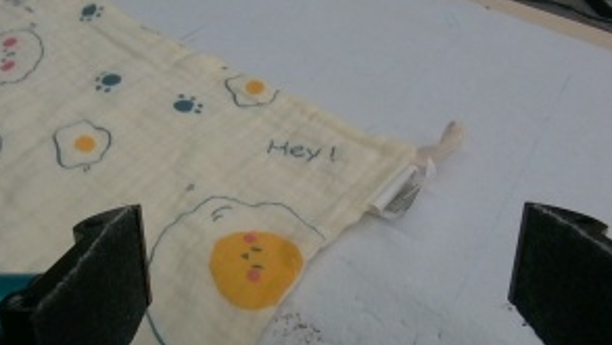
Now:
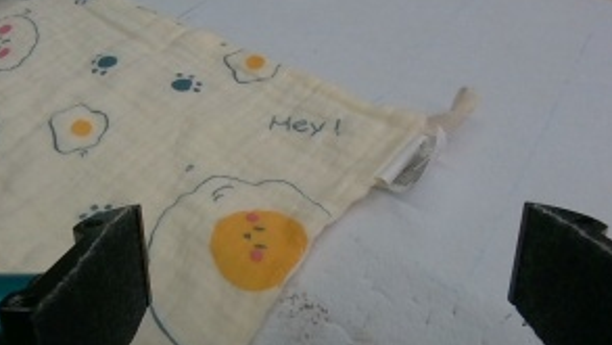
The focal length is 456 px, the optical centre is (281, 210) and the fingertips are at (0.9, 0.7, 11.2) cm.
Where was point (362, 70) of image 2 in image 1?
[357, 99]
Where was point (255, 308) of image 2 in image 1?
[252, 326]
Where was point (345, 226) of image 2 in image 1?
[338, 250]
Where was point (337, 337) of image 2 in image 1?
out of view
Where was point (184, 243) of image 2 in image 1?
[184, 261]
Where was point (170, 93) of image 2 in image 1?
[172, 113]
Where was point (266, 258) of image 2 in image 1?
[263, 278]
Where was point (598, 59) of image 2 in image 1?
[576, 99]
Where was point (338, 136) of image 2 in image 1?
[333, 162]
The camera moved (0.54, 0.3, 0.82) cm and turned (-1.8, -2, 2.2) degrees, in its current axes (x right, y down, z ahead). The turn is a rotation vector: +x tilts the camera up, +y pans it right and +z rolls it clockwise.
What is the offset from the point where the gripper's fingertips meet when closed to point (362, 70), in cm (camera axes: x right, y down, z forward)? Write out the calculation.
Same point in image 1: (357, 99)
Lens distortion: small
With the camera's turn undone = (357, 99) rotated by (1.8, 2, -2.2) degrees = (369, 80)
Disparity in y = 80 - 70 = 10 px
Pixels from centre = 80 - 210 = -130 px
Depth = (focal length * move down - pixels from centre * move ahead) / disparity = (456 * 0.3 - (-130) * 0.82) / 10 = (136.8 - (-106.6)) / 10 = 243.4 / 10 = 24.3 cm
Right of the camera = (x - centre x) * depth / focal length = (362 - 281) * 24.3 / 456 = 4.3 cm
Down from the camera = (y - centre y) * depth / focal length = (70 - 210) * 24.3 / 456 = -7.5 cm
From the fingertips = (right, down, depth) - fingertips = (4.3, -7.5, 24.3) - (0.9, 0.7, 11.2) = (3.4, -8.2, 13.1) cm
Is that point where the fingertips would close? no
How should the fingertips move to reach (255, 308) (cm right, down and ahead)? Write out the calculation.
Same point in image 1: (252, 326)
Lens distortion: small
With the camera's turn undone = (252, 326) rotated by (1.8, 2, -2.2) degrees = (272, 311)
Disparity in x = 272 - 255 = 17 px
Pixels from centre = 272 - 281 = -9 px
Depth = (focal length * move right - pixels from centre * move ahead) / disparity = (456 * 0.54 - (-9) * 0.82) / 17 = (246.24 - (-7.38)) / 17 = 253.62 / 17 = 14.9 cm
Right of the camera = (x - centre x) * depth / focal length = (255 - 281) * 14.9 / 456 = -0.8 cm
Down from the camera = (y - centre y) * depth / focal length = (308 - 210) * 14.9 / 456 = 3.2 cm
From the fingertips = (right, down, depth) - fingertips = (-0.8, 3.2, 14.9) - (0.9, 0.7, 11.2) = (-1.7, 2.5, 3.7) cm
Is that point where the fingertips would close? no
